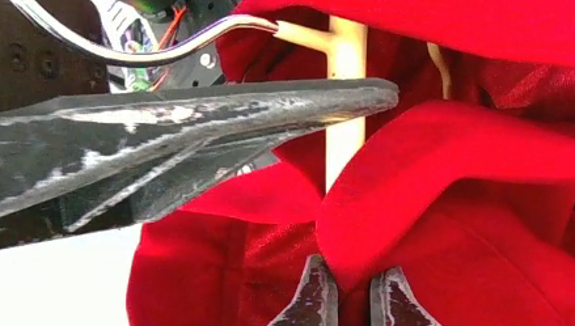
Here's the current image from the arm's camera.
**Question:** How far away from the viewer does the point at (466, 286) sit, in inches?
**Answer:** 5.9 in

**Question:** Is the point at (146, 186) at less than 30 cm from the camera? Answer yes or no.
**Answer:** yes

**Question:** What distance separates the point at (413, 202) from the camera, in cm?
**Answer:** 12.0 cm

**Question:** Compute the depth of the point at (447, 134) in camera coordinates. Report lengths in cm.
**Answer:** 13.0 cm

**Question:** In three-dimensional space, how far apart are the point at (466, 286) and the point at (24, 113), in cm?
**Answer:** 11.2 cm

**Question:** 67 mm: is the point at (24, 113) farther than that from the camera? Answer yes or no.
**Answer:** yes

